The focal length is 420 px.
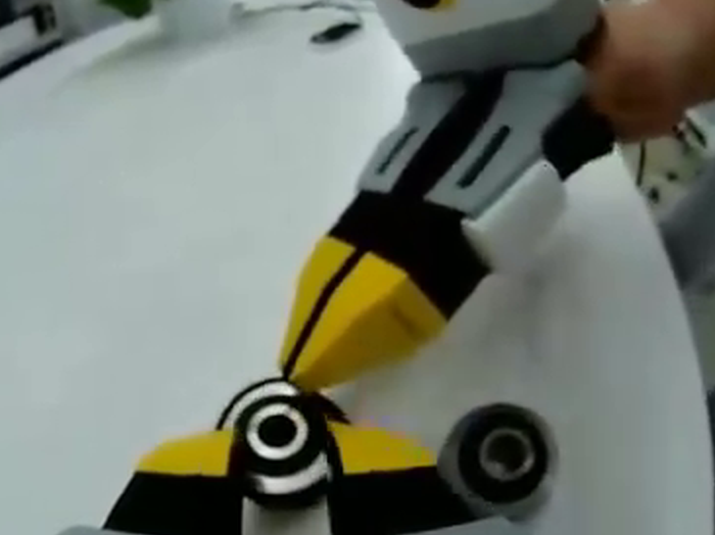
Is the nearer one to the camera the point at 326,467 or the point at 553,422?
the point at 326,467

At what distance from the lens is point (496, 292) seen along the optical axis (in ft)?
0.64

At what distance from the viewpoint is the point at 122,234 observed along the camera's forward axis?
22.7 centimetres

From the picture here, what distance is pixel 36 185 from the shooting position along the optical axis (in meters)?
0.28

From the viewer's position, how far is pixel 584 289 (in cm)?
19.5

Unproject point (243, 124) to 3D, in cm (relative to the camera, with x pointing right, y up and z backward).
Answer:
(-9.4, 12.1, -32.8)

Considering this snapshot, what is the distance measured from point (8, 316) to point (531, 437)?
26.2 cm

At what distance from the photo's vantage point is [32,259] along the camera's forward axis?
0.688 ft

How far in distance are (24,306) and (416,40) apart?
0.799 feet

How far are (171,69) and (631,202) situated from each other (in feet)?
1.81

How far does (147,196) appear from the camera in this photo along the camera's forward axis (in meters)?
0.26

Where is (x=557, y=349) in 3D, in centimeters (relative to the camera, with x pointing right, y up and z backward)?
(9.1, -3.7, -17.0)

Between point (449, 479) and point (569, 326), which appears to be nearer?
point (449, 479)

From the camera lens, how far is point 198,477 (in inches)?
3.18

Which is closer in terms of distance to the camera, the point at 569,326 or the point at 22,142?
the point at 569,326

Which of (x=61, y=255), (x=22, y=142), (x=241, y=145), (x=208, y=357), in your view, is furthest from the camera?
(x=22, y=142)

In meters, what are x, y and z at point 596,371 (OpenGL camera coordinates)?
(0.109, -0.047, -0.161)

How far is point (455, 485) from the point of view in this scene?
0.379ft

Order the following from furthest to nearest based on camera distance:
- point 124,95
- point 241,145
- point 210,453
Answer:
point 124,95, point 241,145, point 210,453

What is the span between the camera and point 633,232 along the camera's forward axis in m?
0.23

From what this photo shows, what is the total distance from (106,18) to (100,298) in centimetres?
170.3

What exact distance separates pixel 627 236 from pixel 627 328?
0.07 meters

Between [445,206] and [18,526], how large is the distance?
195 millimetres
